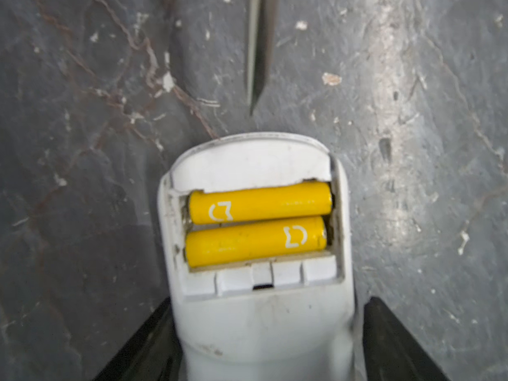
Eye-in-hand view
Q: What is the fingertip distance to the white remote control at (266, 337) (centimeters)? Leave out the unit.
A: 1.1
